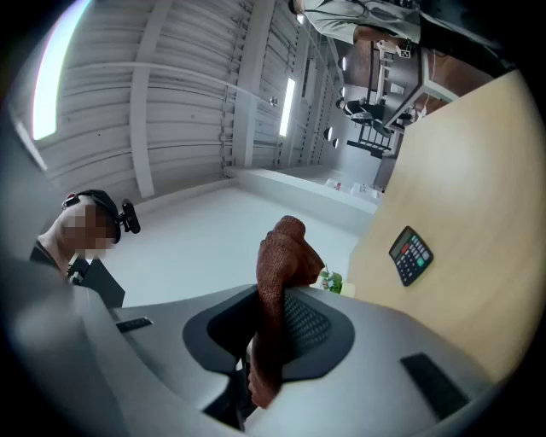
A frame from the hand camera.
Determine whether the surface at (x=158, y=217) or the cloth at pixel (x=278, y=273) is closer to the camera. the cloth at pixel (x=278, y=273)
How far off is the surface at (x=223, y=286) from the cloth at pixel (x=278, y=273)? roughly 69.3 centimeters
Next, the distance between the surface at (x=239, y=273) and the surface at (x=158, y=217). roughly 106.0 centimeters
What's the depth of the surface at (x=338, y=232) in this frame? roughly 127.7 centimeters
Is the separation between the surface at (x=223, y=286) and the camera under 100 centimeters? yes
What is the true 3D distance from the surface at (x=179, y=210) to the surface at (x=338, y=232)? roughly 172.9 centimeters
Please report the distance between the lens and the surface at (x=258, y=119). roughly 239.8 centimeters
